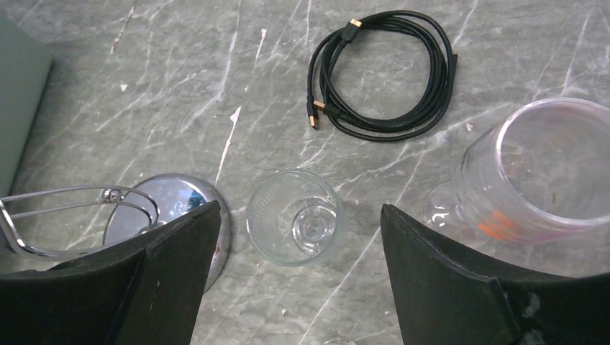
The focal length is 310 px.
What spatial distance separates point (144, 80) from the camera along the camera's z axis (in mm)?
421

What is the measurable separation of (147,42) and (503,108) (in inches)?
18.20

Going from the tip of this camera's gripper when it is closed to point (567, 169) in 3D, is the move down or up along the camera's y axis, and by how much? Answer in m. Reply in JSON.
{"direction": "up", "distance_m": 0.020}

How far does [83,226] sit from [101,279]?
1.279 feet

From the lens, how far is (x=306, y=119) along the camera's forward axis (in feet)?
1.18

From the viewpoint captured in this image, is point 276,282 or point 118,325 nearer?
point 118,325

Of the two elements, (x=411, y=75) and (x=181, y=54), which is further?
(x=181, y=54)

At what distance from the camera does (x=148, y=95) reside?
412 mm

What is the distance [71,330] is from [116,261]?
1.9cm

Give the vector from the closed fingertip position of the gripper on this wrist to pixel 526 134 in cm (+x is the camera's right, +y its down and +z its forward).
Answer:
(11.2, -3.7, 0.2)

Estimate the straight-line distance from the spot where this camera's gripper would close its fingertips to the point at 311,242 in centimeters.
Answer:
17.9

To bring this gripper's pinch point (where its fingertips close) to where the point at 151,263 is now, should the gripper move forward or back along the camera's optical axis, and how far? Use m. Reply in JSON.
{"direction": "back", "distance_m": 0.063}

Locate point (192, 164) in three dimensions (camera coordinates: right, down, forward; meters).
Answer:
(-0.141, -0.008, 0.372)

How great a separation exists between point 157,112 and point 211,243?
0.32 metres

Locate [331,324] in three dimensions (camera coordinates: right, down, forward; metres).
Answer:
(0.020, 0.147, 0.297)

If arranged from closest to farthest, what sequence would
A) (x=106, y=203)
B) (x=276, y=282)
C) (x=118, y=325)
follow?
(x=118, y=325), (x=106, y=203), (x=276, y=282)

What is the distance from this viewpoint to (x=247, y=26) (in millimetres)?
413

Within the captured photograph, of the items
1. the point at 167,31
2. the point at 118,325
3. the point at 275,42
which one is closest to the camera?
the point at 118,325

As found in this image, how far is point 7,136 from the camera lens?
0.40 m

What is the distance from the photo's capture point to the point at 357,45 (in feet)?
1.23

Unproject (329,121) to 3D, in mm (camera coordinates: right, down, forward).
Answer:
(22, -56, 354)

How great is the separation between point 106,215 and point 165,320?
0.35m

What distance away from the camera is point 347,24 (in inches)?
13.77

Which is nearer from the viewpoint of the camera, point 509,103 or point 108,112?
point 509,103

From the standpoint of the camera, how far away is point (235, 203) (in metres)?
0.35

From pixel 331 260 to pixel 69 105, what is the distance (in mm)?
422

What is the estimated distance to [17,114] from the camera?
40.6 cm
